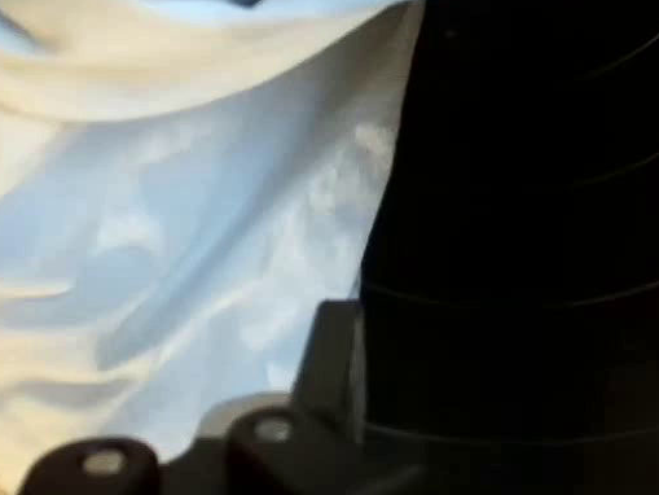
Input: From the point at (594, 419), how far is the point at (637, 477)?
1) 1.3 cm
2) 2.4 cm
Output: 2
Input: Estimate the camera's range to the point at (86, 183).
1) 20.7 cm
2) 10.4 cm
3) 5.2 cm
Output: 1
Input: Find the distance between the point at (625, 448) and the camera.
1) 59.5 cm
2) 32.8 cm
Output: 2
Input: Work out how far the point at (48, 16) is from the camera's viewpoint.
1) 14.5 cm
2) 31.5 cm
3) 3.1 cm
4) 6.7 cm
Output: 1
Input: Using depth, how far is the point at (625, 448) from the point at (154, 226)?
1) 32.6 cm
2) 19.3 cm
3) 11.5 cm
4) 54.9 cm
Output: 2
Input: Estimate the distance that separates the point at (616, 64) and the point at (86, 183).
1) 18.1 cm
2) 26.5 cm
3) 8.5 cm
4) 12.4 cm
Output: 2
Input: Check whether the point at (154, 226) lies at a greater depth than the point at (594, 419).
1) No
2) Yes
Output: 1
